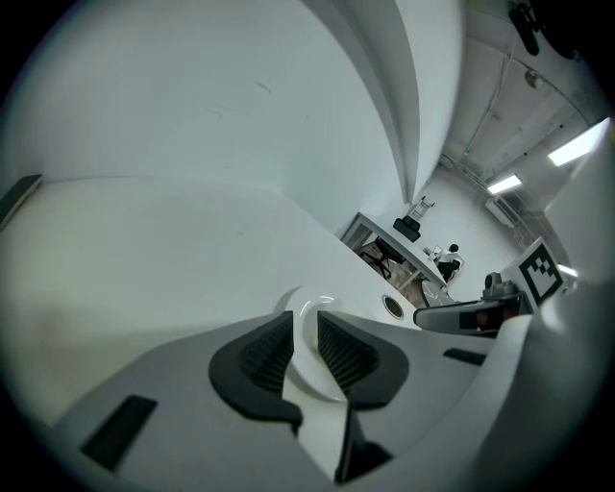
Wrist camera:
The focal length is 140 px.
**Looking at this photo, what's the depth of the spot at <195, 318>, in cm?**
~10.3 centimetres

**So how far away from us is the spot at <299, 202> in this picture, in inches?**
~25.7 inches

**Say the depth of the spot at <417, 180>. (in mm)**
~1735 millimetres

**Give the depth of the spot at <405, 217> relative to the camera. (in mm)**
~2348 millimetres

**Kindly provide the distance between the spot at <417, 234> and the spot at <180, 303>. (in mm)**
~2944 millimetres

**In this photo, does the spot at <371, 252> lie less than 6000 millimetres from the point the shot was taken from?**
Yep

